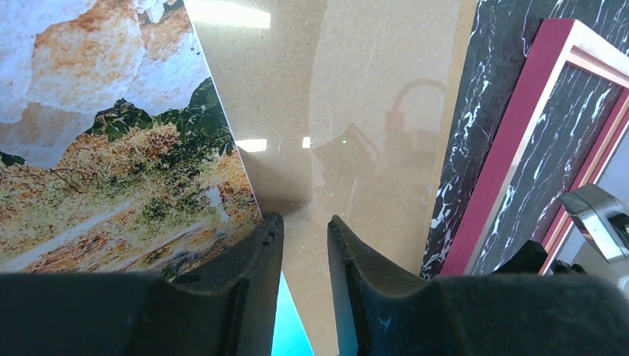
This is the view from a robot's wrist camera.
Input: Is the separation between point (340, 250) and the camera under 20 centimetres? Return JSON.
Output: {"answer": true}
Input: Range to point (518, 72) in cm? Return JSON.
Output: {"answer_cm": 23.4}
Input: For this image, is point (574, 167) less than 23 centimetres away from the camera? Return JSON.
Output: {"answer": false}
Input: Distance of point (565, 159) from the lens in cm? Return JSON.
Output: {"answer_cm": 39.6}
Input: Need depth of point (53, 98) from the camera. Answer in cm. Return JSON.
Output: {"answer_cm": 8.5}
